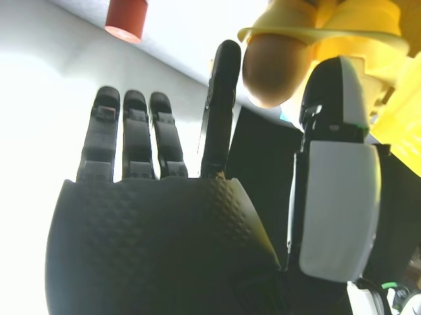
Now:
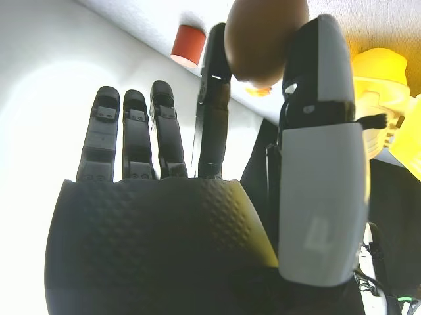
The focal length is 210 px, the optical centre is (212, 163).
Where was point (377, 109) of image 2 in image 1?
[362, 80]
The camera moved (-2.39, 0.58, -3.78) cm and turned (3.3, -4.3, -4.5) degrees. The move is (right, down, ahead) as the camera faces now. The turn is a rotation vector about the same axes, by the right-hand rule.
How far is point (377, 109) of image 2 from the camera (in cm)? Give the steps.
In image 1: (362, 80)
Lens distortion: too large to triangulate
Depth: about 16.0 cm
